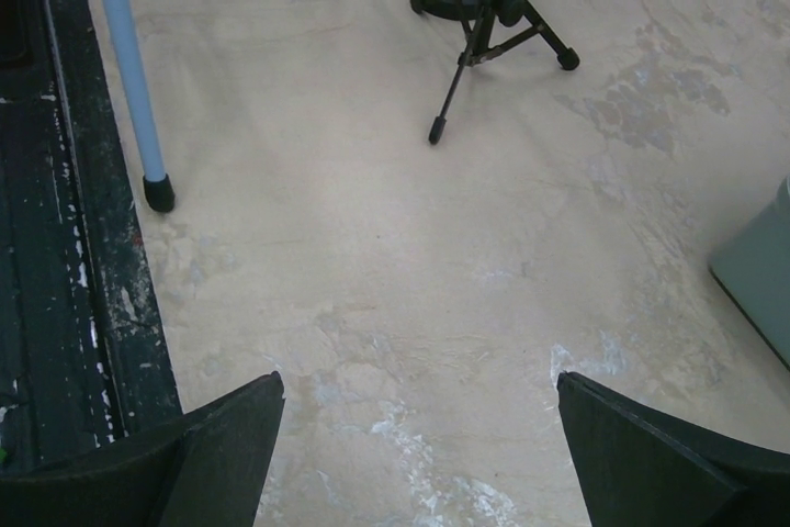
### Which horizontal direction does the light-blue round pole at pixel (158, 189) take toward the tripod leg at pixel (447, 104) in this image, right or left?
right

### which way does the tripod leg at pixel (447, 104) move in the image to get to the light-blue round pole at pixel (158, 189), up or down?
down

